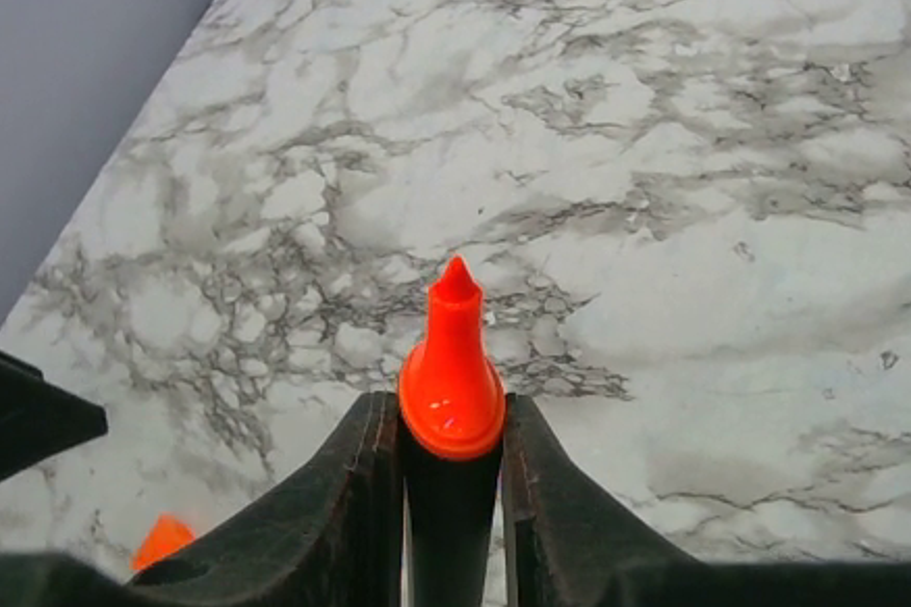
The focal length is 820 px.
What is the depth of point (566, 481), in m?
0.100
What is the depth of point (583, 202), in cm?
42.5
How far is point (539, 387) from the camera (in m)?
0.383
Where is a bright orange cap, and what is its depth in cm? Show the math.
Pixel: (452, 402)
Edges: (428, 292), (465, 459)
Size in the image = sqrt((465 - 428)^2 + (459 - 292)^2) = 171 px
Actual size: about 2.6 cm
Depth = focal length * actual size / size in the image = 820 * 2.6 / 171 = 12.5 cm
